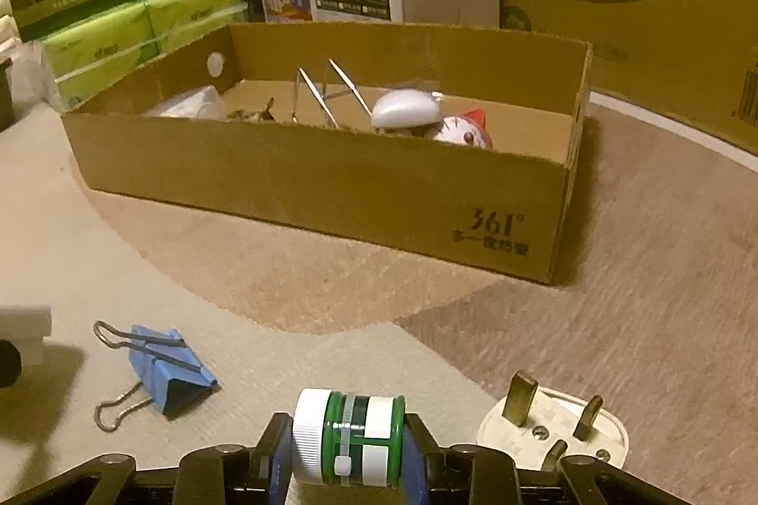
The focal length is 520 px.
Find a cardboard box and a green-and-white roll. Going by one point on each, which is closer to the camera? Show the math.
Cardboard box: pixel (460, 203), depth ≈ 23.5 cm
Green-and-white roll: pixel (344, 436), depth ≈ 12.7 cm
Compare the depths: 12.7 < 23.5
Closer: green-and-white roll
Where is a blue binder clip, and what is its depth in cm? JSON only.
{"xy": [170, 371], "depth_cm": 20.2}
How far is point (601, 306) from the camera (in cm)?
23.0
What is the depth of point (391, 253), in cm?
27.1
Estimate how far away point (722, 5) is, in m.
0.278
